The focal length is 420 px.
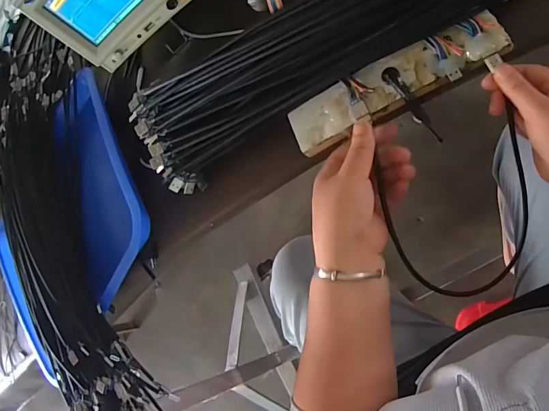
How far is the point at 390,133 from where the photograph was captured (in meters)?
0.381

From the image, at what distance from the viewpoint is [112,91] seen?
60.5 centimetres

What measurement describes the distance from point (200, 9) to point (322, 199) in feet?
1.115

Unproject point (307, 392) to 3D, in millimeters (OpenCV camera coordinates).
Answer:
(22, 168, 354)

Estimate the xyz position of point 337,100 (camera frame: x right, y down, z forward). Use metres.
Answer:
(0.059, -0.103, 0.400)

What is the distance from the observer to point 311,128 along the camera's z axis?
412mm

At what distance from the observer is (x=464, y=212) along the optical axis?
0.938 metres

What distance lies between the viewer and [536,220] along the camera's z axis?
0.430m

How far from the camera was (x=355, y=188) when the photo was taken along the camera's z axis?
350mm

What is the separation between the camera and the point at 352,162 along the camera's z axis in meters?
0.357

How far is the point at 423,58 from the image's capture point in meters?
0.361

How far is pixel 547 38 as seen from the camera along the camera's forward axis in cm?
34.3

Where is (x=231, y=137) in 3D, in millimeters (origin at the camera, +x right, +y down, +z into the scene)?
(-47, -71, 442)
